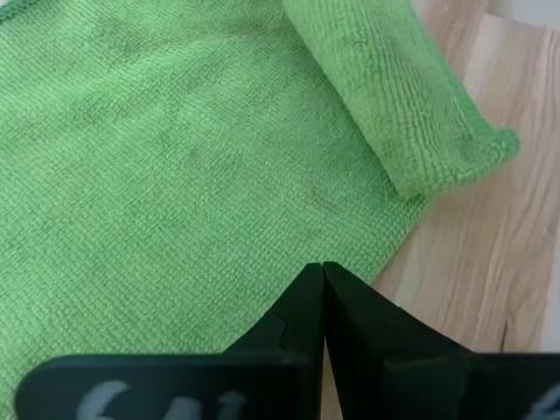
1. What distance is the surface at (x=208, y=193) from the camera at? Measure in m.
About 0.132 m.
2. the surface at (x=112, y=247) vs the surface at (x=13, y=18), which is further away
The surface at (x=13, y=18).
3. Depth estimate for the surface at (x=532, y=47), please. Measure in m.
About 0.160 m.
